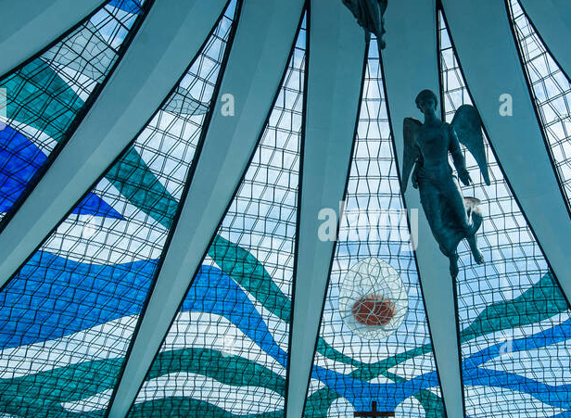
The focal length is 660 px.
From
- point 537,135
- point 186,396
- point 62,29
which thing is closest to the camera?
point 62,29

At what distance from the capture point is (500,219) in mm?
30352

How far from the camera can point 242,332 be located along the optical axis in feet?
115

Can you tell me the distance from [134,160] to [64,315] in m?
8.99

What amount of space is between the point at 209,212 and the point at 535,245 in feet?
49.9

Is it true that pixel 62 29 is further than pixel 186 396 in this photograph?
No

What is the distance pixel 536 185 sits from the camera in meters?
28.3

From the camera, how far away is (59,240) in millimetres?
29175

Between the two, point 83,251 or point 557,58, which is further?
point 83,251

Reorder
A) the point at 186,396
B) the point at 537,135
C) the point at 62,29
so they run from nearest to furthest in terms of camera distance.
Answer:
the point at 62,29, the point at 537,135, the point at 186,396

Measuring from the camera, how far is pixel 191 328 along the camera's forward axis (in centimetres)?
3476

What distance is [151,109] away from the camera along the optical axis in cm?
2668

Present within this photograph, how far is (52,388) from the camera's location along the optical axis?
34898mm

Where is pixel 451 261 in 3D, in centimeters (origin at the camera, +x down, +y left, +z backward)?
(152, -482, -1869)

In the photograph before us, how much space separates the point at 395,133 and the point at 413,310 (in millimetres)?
10074

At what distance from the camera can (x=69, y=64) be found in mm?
24536

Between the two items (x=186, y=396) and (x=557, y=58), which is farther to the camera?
(x=186, y=396)

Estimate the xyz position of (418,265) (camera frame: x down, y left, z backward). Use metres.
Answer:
(2.87, -6.77, -32.97)

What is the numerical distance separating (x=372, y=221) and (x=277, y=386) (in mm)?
11598

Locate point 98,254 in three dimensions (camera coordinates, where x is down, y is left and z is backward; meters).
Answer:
(2.08, 8.07, -30.30)

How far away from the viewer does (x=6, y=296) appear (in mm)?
29897

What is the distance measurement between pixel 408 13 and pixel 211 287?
15777mm

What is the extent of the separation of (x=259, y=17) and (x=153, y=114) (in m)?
5.65
